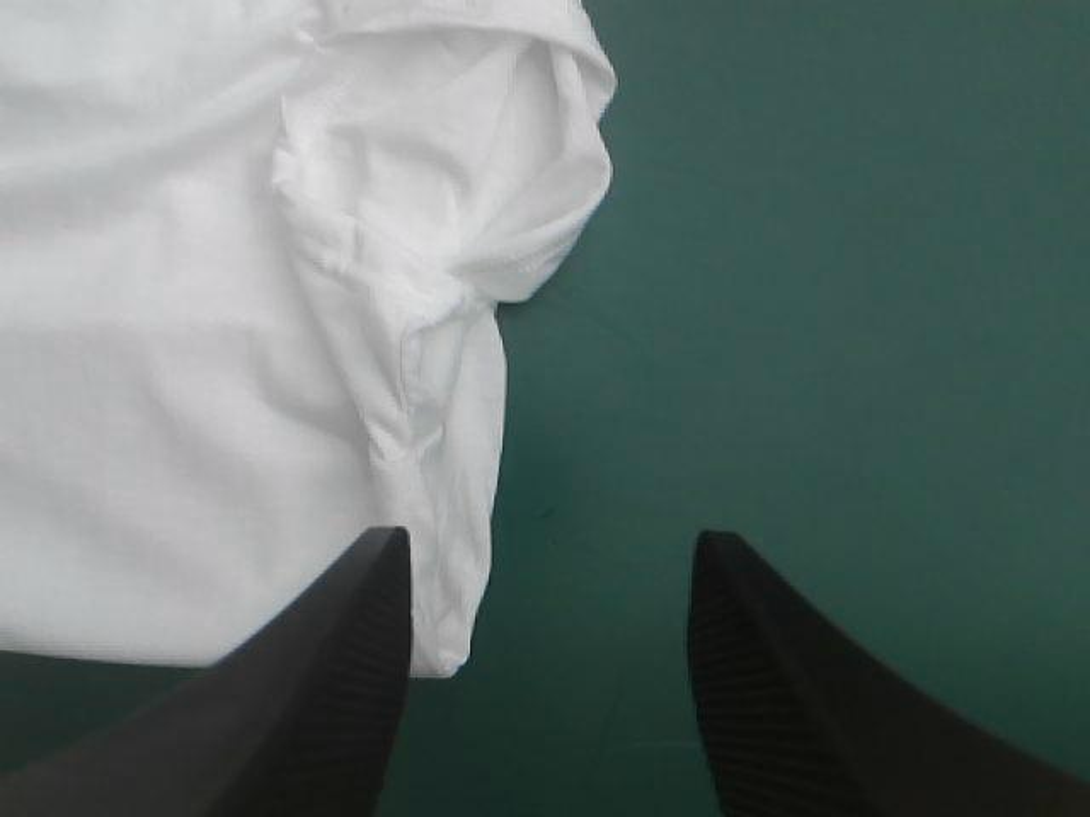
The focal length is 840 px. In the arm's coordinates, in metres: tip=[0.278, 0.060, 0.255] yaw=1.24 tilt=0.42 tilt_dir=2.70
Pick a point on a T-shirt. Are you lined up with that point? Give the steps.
T-shirt: pixel (426, 511)
Spot straight below the gripper: (519, 488)
Gap right in the picture ≈ -0.032 m
Gap up in the picture ≈ -0.008 m
Picture right, in the arm's axes = (cos(yaw), sin(yaw)) = (cos(1.24), sin(1.24)) = (0.325, 0.946)
Picture up, in the arm's axes = (-sin(yaw), cos(yaw)) = (-0.946, 0.325)
Move = gap right · picture right + gap up · picture up = -0.032 · (0.325, 0.946) + (-0.008) · (-0.946, 0.325) = (-0.003, -0.033) m
Goal = tip + move = (0.278, 0.060) + (-0.003, -0.033) = (0.275, 0.027) m
Length of the move = √((-0.003)² + (-0.033)²) = 0.033 m
Lined up (within 0.02 m)? 0.033 ≥ 0.02, so no
